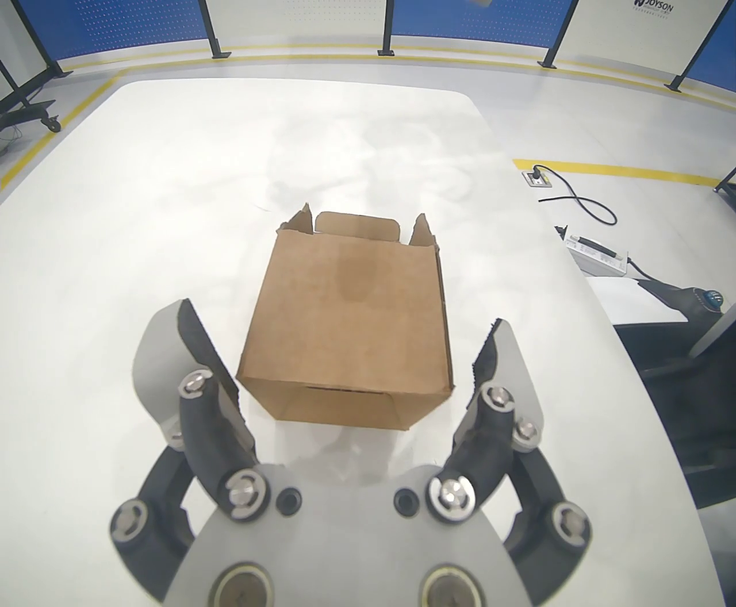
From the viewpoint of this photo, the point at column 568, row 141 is 160 centimetres away.
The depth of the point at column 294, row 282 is 12 centimetres.
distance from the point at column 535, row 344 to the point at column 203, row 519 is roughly 24 centimetres
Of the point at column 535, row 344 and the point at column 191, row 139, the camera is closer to the point at column 535, row 344.
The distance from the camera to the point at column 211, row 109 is 38 centimetres.
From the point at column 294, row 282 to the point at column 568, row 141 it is 225 centimetres.
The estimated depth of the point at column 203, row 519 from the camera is 13 centimetres.
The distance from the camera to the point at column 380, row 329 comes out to 12 centimetres.
